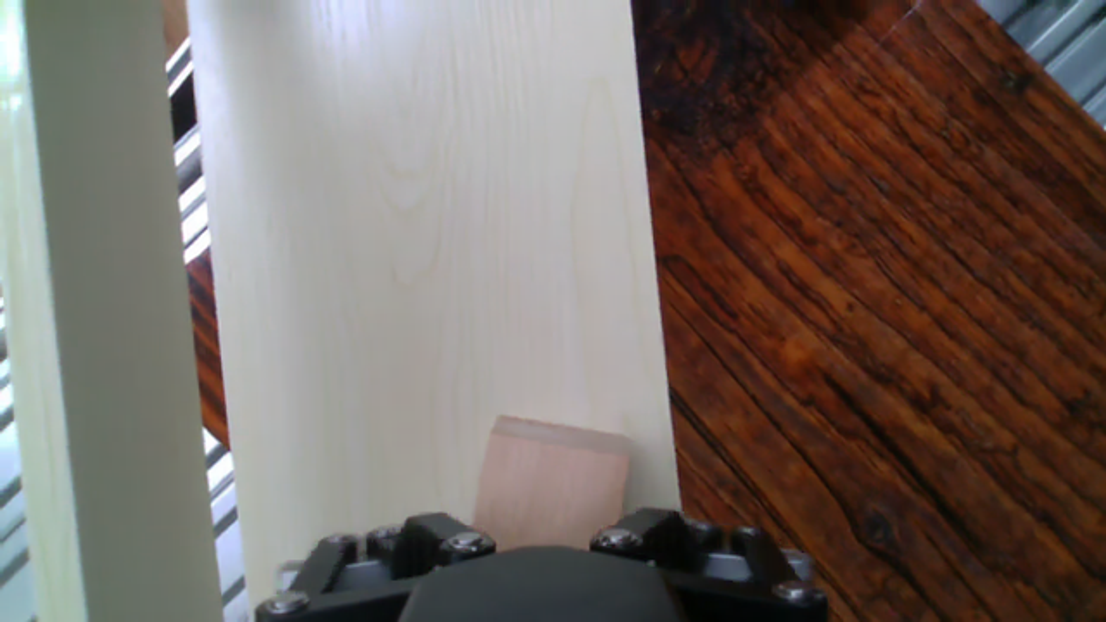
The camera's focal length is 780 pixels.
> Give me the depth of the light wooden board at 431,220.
30.8cm
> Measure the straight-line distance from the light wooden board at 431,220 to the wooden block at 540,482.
11.4cm
